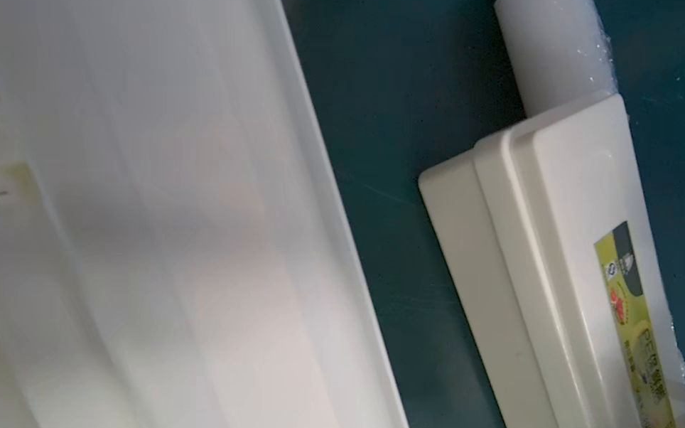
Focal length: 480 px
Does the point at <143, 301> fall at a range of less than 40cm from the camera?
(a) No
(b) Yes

(b)

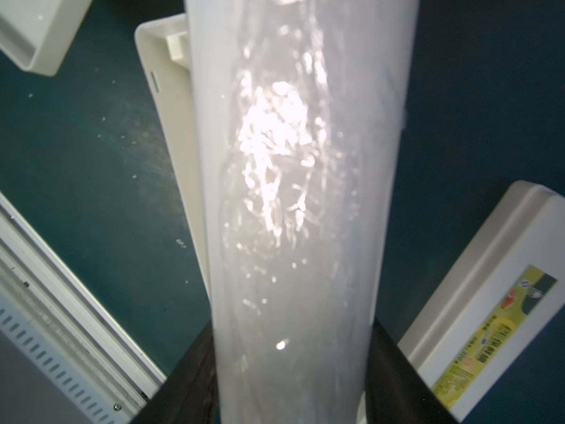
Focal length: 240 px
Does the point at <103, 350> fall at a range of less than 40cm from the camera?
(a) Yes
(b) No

(a)

